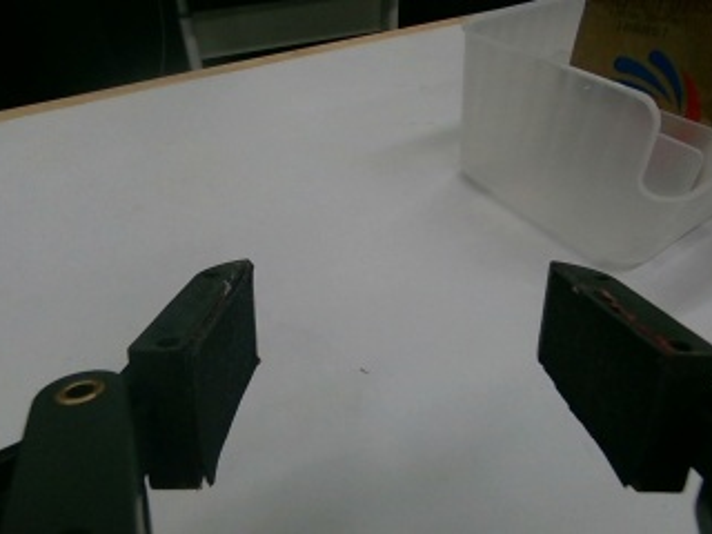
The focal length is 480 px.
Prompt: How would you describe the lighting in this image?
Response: The lighting is rather dim, giving the scene a muted, greyish appearance.

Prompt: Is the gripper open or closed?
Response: The gripper is open, with a wide gap between its two jaws.

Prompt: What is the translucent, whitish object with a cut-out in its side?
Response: It is an open plastic storage bin.

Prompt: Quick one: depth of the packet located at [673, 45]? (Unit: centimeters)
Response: 23.6 centimeters

